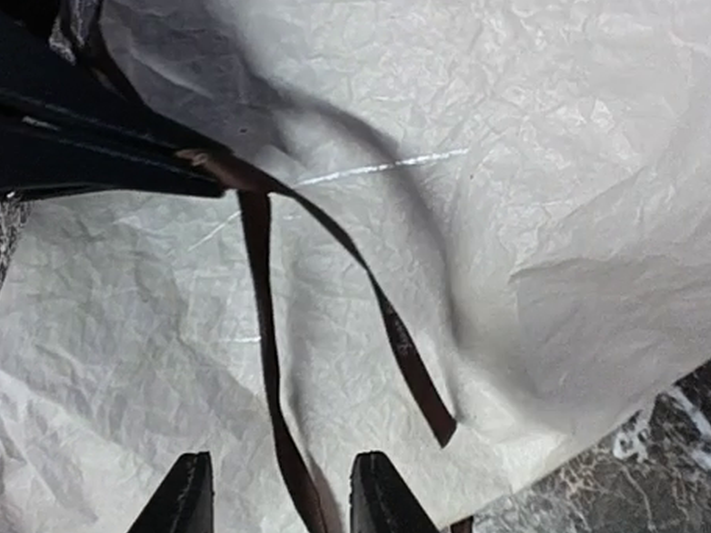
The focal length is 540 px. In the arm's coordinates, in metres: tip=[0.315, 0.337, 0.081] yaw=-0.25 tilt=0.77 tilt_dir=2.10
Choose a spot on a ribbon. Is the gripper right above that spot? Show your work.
Ribbon: at (266, 297)
Where the gripper would land: (386, 410)
Gap right in the picture: about -0.031 m
Gap up in the picture: about 0.030 m
Picture right, in the arm's axes = (cos(yaw), sin(yaw)) = (cos(-0.25), sin(-0.25)) = (0.969, -0.247)
Picture up, in the arm's axes = (-sin(yaw), cos(yaw)) = (0.247, 0.969)
Move = gap right * picture right + gap up * picture up = -0.031 * (0.969, -0.247) + 0.030 * (0.247, 0.969) = (-0.023, 0.037) m
Target = tip + move = (0.315, 0.337) + (-0.023, 0.037) = (0.292, 0.374) m
Distance to move = sqrt((-0.023)^2 + 0.037^2) = 0.044 m
Lined up (within 0.02 m)? 0.044 >= 0.02, so no
